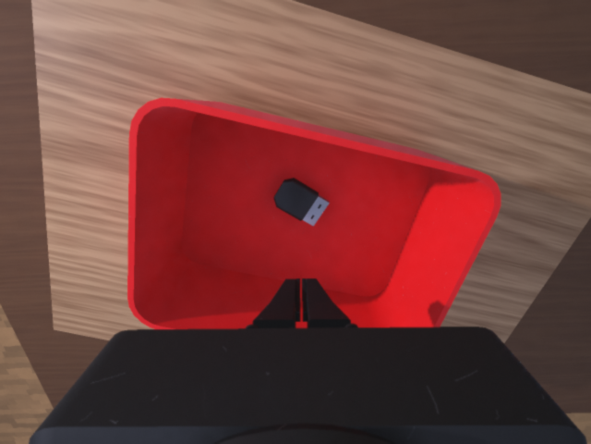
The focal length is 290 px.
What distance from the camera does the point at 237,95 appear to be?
0.726ft

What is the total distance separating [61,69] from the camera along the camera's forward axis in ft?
0.707

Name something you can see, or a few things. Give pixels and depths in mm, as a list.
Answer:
- plug [300, 201]: 239 mm
- bin [247, 245]: 265 mm

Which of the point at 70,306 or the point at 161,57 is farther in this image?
the point at 70,306

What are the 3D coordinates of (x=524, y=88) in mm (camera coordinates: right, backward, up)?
(174, -218, 101)

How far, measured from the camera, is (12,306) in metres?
0.297

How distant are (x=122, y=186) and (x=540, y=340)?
0.446 meters

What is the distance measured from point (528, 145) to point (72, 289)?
0.436 metres

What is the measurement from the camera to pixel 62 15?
203 mm

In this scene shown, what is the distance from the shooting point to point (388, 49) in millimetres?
209

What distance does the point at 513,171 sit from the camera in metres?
0.241

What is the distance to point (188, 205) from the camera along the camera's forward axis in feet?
0.824

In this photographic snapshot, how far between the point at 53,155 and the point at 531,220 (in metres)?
0.416

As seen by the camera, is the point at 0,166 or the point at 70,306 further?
the point at 70,306

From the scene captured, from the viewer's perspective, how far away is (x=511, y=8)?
0.656 ft

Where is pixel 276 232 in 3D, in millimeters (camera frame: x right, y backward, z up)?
(-17, -260, -10)

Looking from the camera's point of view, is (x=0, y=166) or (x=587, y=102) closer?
(x=587, y=102)

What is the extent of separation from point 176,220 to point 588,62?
336 mm
